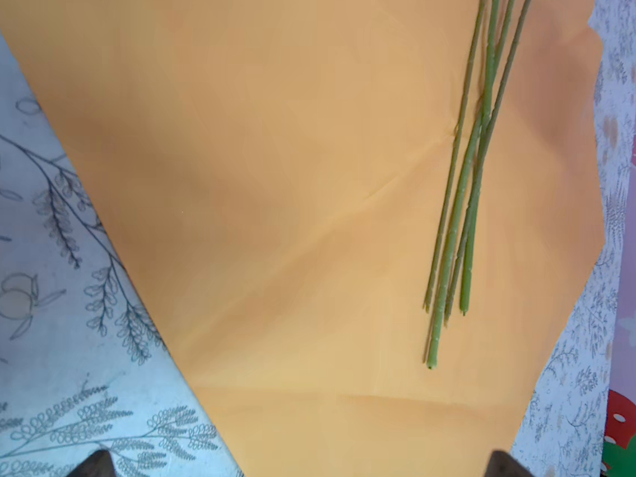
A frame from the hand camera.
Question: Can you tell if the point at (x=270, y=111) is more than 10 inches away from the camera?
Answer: No

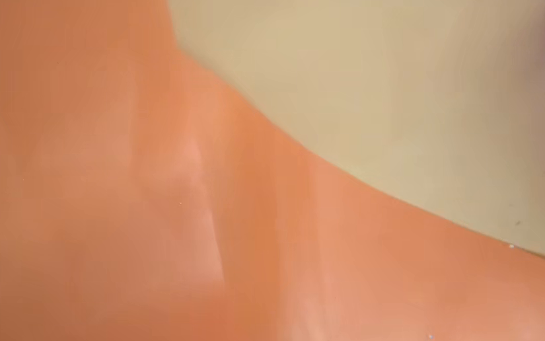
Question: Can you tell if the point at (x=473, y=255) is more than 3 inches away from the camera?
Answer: Yes

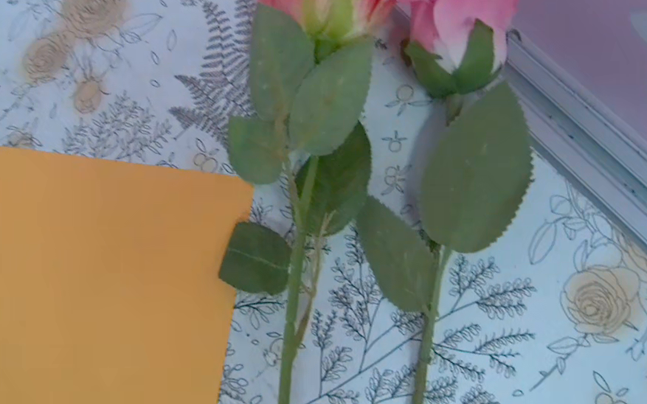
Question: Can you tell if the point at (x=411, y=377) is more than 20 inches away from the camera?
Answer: No

